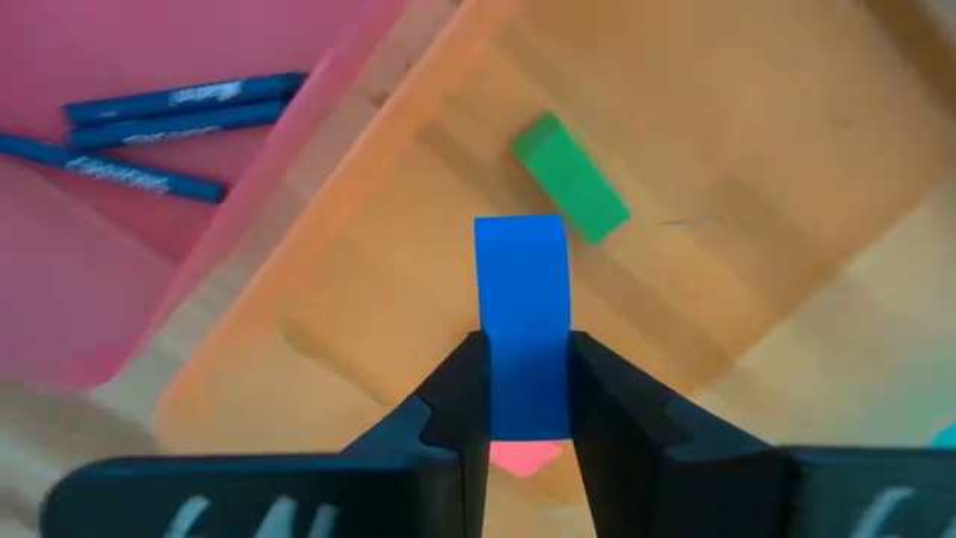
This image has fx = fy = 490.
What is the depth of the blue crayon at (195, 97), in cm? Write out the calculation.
Real size ≈ 8.0 cm
Edges: (67, 116), (300, 83)
Size in pixels = √((300 − 67)² + (116 − 83)²) = 235 px
Distance from the camera = focal length × real size / size in pixels = 490 × 8.0 / 235 = 16.7 cm
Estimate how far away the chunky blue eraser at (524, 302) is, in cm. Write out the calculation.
Real size ≈ 4.6 cm
Edges: (519, 217), (533, 440)
Size in pixels = √((533 − 519)² + (440 − 217)²) = 223 px
Distance from the camera = focal length × real size / size in pixels = 490 × 4.6 / 223 = 10.1 cm
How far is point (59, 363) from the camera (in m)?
0.202
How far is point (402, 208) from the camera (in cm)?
18.6
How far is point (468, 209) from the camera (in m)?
0.187
